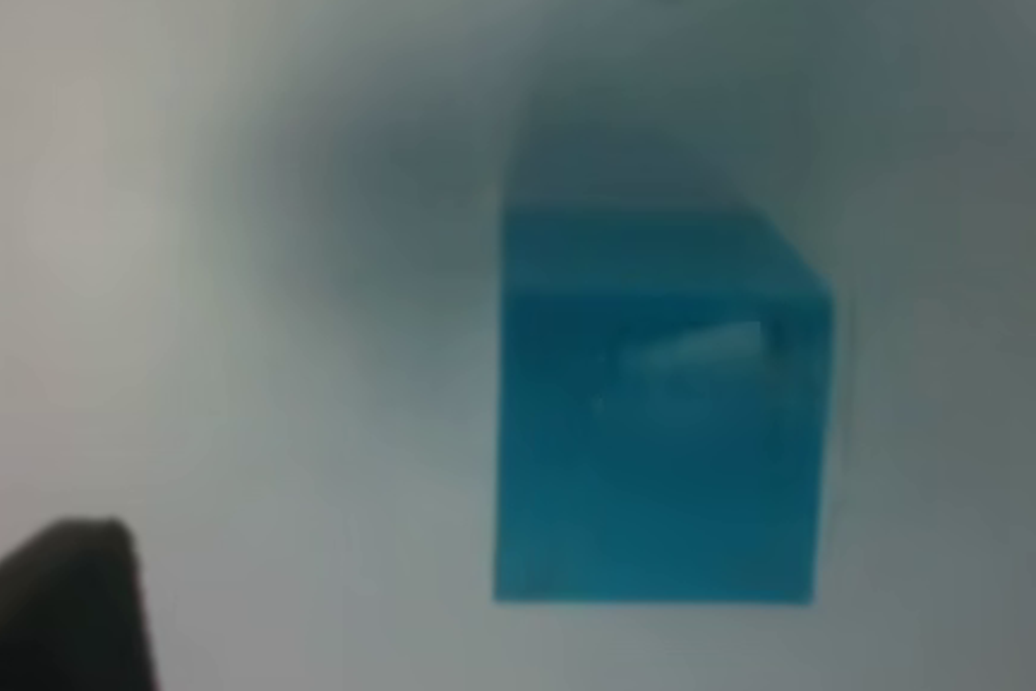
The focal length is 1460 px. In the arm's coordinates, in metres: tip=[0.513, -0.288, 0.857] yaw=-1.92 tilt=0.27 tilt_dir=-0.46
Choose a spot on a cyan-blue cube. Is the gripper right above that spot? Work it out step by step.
Cyan-blue cube: pixel (663, 332)
Spot straight below the gripper: (604, 400)
Offset right in the image ≈ 0.007 m
Offset up in the image ≈ 0.008 m
Image right, in the arm's axes = (cos(yaw), sin(yaw)) = (cos(-1.92), sin(-1.92)) = (-0.342, -0.940)
Image up, in the arm's axes = (-sin(yaw), cos(yaw)) = (0.940, -0.342)
Move = offset right * image right + offset up * image up = 0.007 * (-0.342, -0.940) + 0.008 * (0.940, -0.342) = (0.005, -0.009) m
Target = tip + move = (0.513, -0.288) + (0.005, -0.009) = (0.518, -0.297) m
Length of the move = sqrt(0.005^2 + (-0.009)^2) = 0.010 m
Lined up (within 0.02 m)? 0.010 < 0.02, so yes
